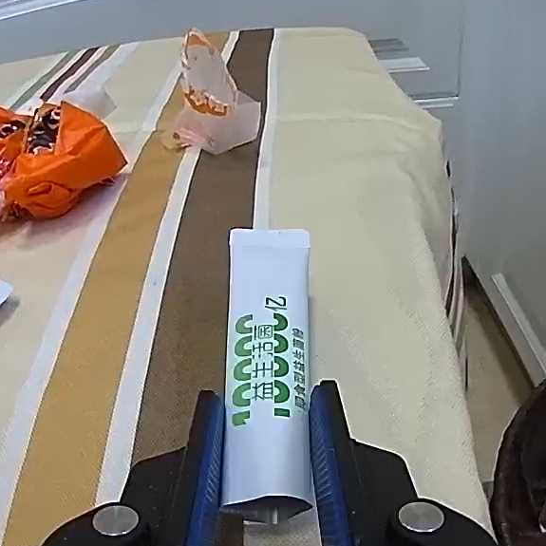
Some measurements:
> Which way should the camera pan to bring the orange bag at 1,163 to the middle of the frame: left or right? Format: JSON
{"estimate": "left"}
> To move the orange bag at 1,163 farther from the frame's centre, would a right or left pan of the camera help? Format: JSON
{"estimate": "right"}
